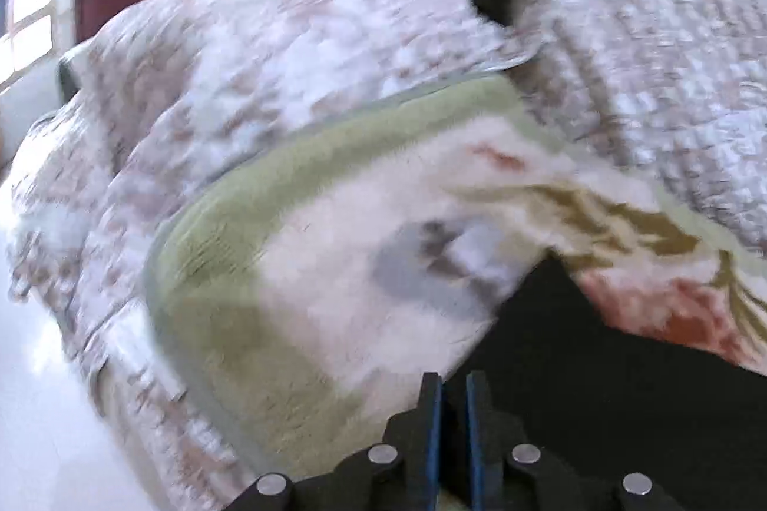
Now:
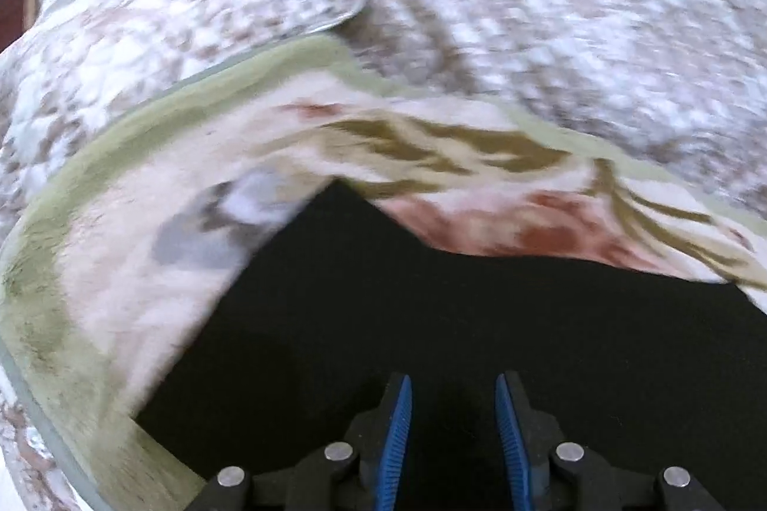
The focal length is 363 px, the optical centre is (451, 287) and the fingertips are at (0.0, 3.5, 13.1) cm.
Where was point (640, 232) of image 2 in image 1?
[747, 327]
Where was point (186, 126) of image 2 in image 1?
[388, 147]
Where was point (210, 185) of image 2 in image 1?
[421, 220]
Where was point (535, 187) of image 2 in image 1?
[676, 274]
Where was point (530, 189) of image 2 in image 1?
[673, 276]
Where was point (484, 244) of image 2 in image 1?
[640, 323]
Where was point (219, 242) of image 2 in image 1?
[458, 292]
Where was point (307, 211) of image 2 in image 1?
[530, 280]
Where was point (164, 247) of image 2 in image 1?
[388, 276]
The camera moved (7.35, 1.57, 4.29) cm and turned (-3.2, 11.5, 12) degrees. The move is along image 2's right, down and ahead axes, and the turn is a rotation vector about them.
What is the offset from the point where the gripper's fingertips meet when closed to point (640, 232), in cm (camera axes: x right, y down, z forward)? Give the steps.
In image 1: (747, 327)
Lens distortion: large, but it mostly cancels out here
Without the rotation = (747, 327) rotated by (3.2, -11.5, -12) degrees = (641, 255)
Shift in y = 255 − 232 = 23 px
Pixels from centre = 255 − 287 = -32 px
Depth = (focal length × move down − pixels from centre × move ahead) / shift = (363 × 1.57 − (-32) × 4.29) / 23 = (569.91 − (-137.28)) / 23 = 707.19 / 23 = 30.7 cm
Right of the camera ≈ 17.9 cm
Down from the camera ≈ -5.3 cm
Offset = (right, down, depth) − fingertips = (17.9, -5.3, 30.7) − (0.0, 3.5, 13.1) = (17.9, -8.8, 17.6) cm
Between the fingers? no
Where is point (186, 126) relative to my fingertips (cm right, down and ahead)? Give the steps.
In image 1: (388, 147)
Lens distortion: too large to triangulate
Depth by eye ≈ 18.9 cm
Right of the camera ≈ -19.0 cm
Down from the camera ≈ -11.6 cm
Offset = (right, down, depth) − fingertips = (-19.0, -11.6, 18.9) − (0.0, 3.5, 13.1) = (-19.0, -15.1, 5.8) cm
Between the fingers? no
